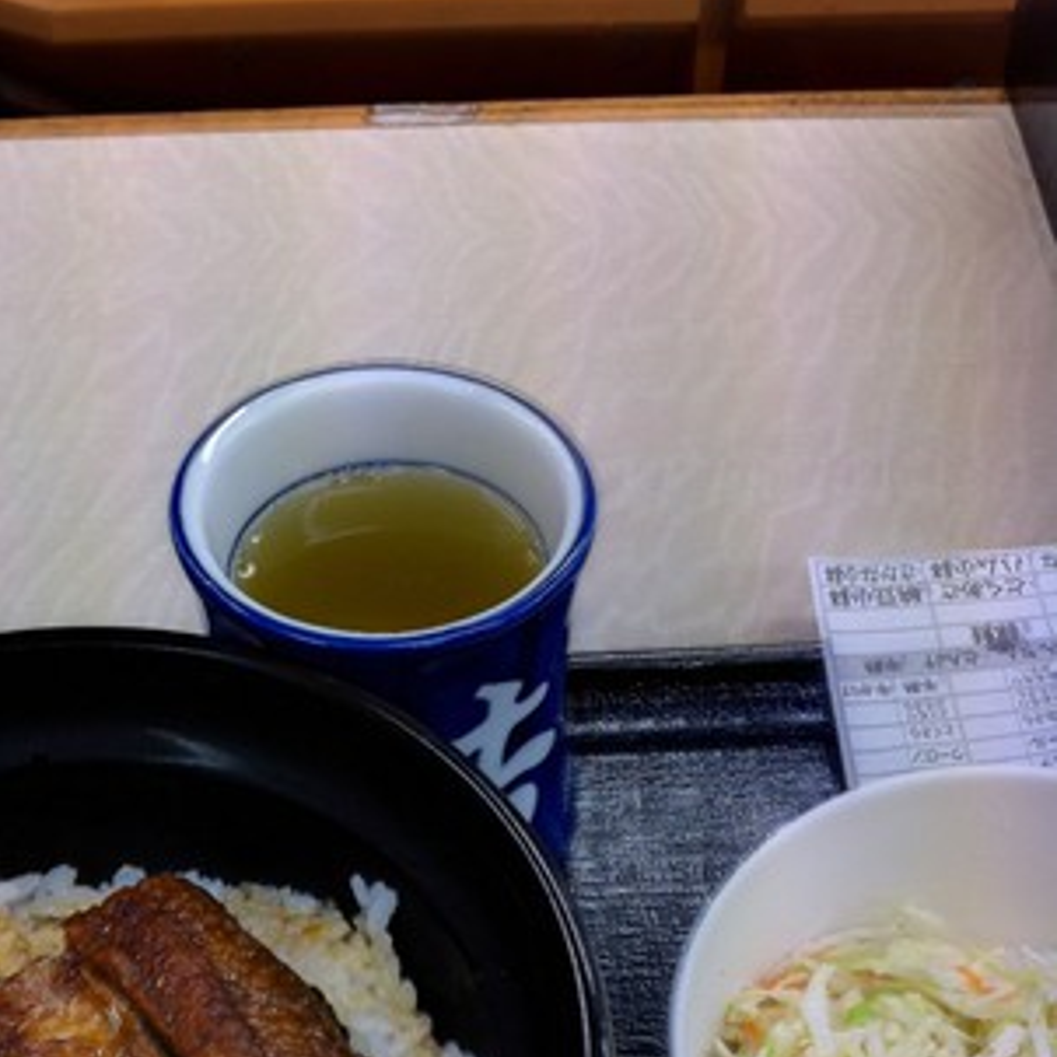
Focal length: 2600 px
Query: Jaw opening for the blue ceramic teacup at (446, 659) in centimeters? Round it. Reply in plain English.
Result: 7 cm, roughly.
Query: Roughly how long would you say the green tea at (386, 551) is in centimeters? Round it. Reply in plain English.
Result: It's 6 cm long.
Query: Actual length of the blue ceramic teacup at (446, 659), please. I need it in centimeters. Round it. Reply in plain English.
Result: It measures roughly 11 cm.
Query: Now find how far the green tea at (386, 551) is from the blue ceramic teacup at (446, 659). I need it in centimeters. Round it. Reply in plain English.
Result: Just about 5 cm.
